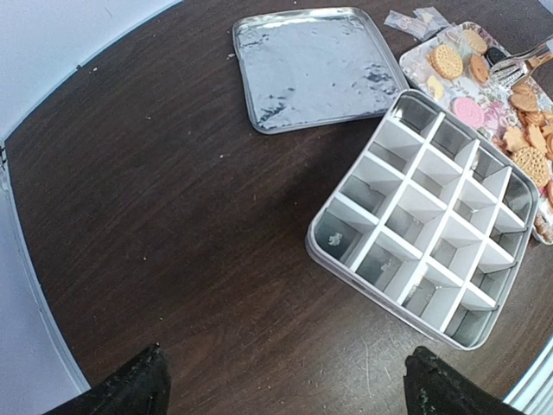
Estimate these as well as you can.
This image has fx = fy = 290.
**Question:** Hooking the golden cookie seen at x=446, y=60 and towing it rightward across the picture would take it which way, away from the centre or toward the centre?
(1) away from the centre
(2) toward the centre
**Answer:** 1

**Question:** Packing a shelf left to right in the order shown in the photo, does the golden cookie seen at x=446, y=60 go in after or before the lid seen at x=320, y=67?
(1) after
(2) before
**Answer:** 1

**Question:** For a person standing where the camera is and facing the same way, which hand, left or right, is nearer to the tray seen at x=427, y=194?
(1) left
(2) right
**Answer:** 2

